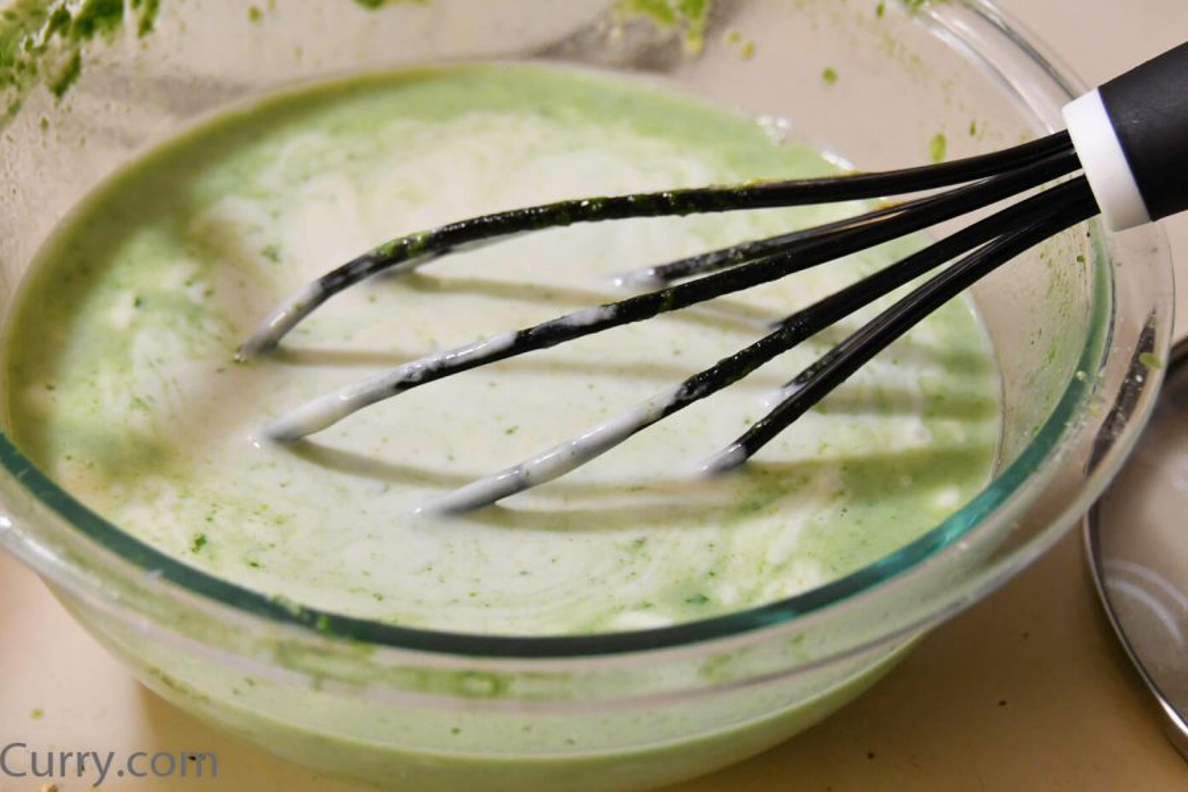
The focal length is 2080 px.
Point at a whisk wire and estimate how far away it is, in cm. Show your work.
Location: (646, 208)
Edges: (240, 350), (1068, 139)
Span in the image = sqrt((1068 - 240)**2 + (350 - 139)**2) = 854 px
True span ~ 13.8 cm
Distance from the camera = focal length * true span / span in the image = 2080 * 13.8 / 854 = 33.6 cm
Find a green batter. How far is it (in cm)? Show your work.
Location: (366, 472)
Edges: (20, 309), (997, 432)
Span in the image = sqrt((997 - 20)**2 + (432 - 309)**2) = 985 px
True span ~ 17.2 cm
Distance from the camera = focal length * true span / span in the image = 2080 * 17.2 / 985 = 36.3 cm
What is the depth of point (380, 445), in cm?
34.8
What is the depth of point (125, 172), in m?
0.405
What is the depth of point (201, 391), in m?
0.359
